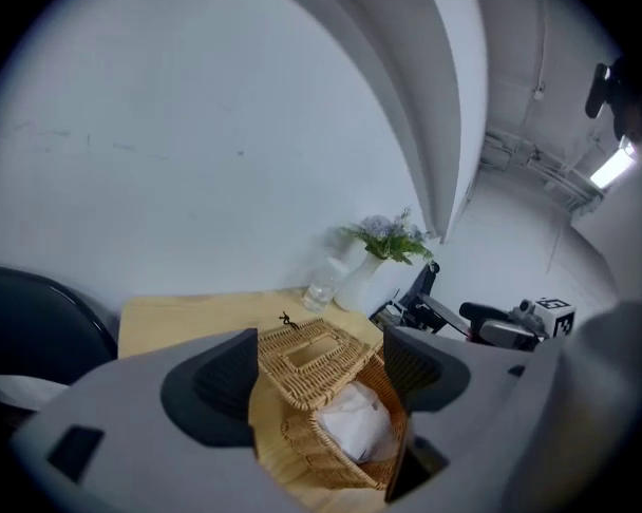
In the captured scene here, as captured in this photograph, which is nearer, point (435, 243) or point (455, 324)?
point (455, 324)

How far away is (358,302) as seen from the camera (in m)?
0.482

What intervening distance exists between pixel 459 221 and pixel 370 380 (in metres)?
2.895

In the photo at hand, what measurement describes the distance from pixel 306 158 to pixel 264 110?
0.119m

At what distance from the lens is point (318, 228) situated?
40.9cm

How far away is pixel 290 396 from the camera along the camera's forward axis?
0.451 feet

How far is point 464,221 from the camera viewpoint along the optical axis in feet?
6.595

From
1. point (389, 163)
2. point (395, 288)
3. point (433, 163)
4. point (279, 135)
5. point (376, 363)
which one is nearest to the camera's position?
point (279, 135)

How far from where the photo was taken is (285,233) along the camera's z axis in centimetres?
34.8

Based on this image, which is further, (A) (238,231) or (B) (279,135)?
(A) (238,231)

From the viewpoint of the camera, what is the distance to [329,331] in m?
0.280

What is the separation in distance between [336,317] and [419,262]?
190.0 centimetres

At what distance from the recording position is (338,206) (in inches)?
16.29

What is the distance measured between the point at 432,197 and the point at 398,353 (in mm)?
1324

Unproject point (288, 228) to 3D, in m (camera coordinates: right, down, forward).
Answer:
(-0.071, -0.062, 0.345)

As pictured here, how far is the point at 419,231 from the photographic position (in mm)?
362

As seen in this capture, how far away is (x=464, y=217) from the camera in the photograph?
6.597 ft

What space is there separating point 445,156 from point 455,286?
2277 millimetres

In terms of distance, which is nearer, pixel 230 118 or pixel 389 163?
pixel 230 118

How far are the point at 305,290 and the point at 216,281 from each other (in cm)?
26.3

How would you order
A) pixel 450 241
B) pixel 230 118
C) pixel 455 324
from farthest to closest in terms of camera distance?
pixel 450 241 → pixel 455 324 → pixel 230 118

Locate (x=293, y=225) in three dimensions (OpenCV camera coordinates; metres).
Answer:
(-0.063, -0.070, 0.349)

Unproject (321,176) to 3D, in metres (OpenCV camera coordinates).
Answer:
(0.001, -0.175, 0.327)
